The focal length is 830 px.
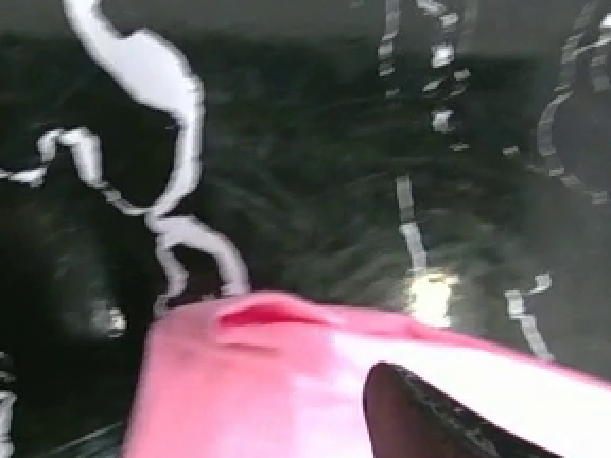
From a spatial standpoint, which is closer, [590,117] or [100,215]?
[100,215]

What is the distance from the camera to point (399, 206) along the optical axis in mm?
181

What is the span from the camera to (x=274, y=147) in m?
0.17

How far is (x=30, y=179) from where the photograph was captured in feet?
0.49

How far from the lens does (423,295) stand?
0.608 ft

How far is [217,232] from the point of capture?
0.542 ft

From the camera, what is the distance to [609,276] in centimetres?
20.4

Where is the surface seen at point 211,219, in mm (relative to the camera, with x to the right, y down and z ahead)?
(-19, -2, 165)

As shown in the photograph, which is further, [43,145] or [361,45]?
[361,45]

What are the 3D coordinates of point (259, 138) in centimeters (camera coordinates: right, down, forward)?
(-0.9, -1.8, 16.7)

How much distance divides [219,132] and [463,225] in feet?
0.20

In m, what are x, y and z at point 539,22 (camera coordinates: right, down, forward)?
(0.050, -0.044, 0.190)

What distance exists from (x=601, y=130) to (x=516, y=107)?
0.076 feet

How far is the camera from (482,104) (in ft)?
0.61

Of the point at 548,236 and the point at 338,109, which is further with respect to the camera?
the point at 548,236

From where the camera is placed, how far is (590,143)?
19.8 centimetres

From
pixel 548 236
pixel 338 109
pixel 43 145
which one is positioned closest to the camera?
pixel 43 145

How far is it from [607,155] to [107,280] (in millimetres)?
118

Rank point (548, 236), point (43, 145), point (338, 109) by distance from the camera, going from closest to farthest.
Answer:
point (43, 145) → point (338, 109) → point (548, 236)

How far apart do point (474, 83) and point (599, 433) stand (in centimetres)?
8.9

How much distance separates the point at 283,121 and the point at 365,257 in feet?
0.11

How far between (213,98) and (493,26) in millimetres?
64

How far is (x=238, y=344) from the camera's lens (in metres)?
0.17
